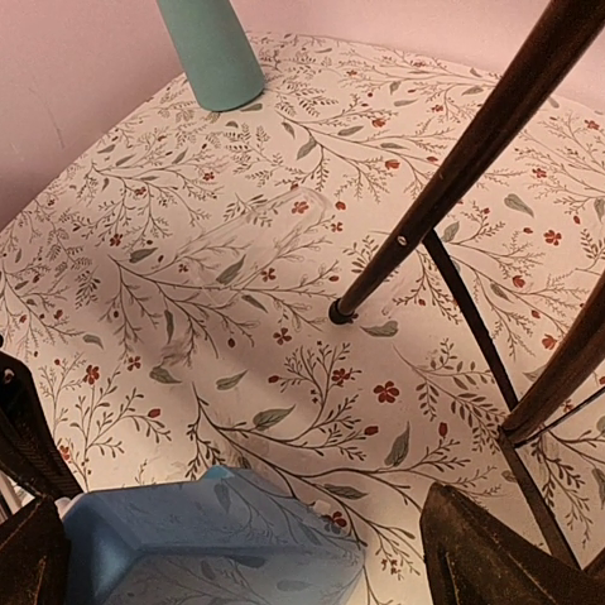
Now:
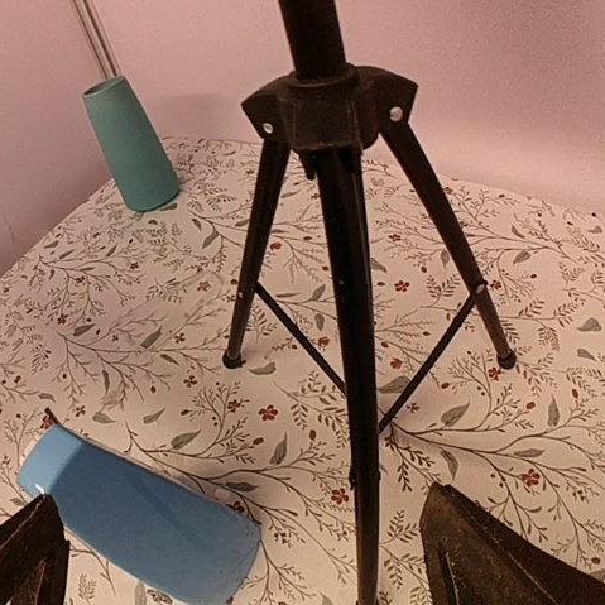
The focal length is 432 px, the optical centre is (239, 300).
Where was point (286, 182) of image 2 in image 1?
[398, 88]
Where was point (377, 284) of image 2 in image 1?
[522, 230]
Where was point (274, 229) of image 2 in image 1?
[389, 143]
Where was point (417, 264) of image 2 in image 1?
[568, 211]
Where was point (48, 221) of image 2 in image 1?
[104, 124]
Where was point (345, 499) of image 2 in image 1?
hidden
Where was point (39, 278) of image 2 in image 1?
[91, 188]
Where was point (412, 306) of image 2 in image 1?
[566, 266]
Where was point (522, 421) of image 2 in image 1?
out of view
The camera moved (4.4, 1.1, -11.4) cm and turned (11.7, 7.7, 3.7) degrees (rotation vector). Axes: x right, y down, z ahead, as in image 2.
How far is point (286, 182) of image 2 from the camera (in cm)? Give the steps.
Same point in image 1: (398, 88)
Lens distortion: too large to triangulate
Estimated depth ~ 63.9 cm
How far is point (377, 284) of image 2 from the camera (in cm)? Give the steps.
Same point in image 1: (522, 230)
Lens distortion: too large to triangulate
Estimated depth ~ 46.0 cm
